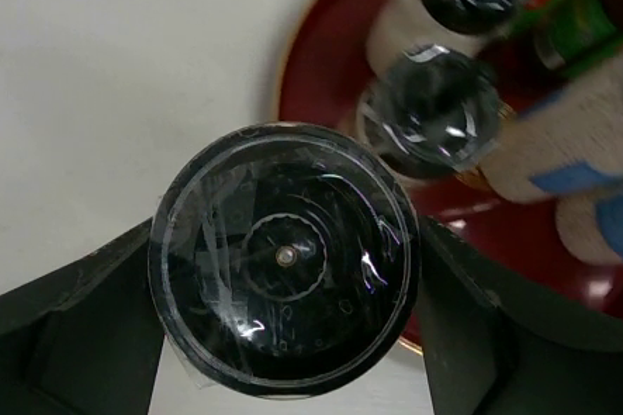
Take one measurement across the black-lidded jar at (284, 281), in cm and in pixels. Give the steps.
Real size ≈ 6.2 cm
Edges: (284, 124), (284, 396)
Apparent size = 396 − 124 = 272 px
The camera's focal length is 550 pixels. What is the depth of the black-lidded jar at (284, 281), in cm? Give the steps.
Depth = focal length × real size ÷ apparent size = 550 × 6.2 ÷ 272 = 12.5 cm
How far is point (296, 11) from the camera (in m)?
0.376
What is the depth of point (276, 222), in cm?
13.0
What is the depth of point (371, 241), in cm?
11.9
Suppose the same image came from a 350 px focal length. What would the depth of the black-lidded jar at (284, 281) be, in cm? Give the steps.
Depth = focal length × real size ÷ apparent size = 350 × 6.2 ÷ 272 = 8.0 cm
